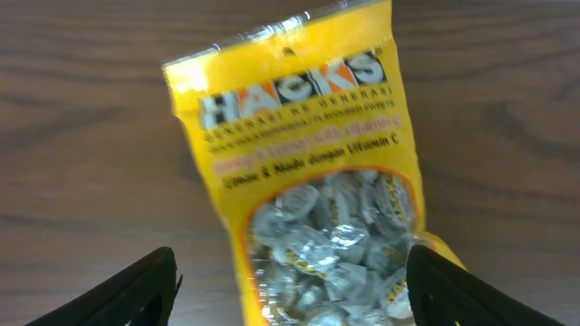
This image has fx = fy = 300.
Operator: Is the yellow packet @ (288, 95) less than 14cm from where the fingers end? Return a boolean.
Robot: true
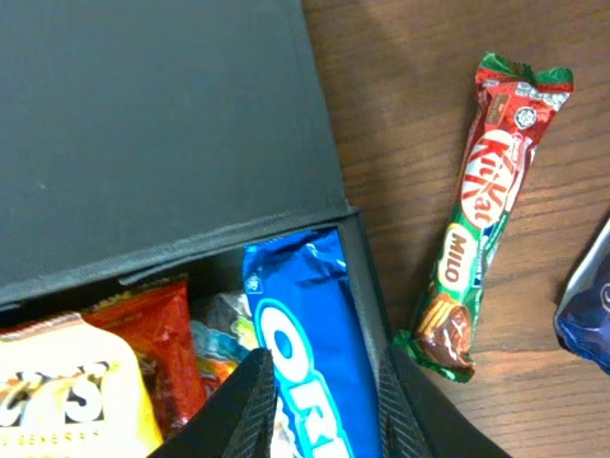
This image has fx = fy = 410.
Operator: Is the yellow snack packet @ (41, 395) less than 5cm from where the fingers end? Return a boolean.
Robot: false
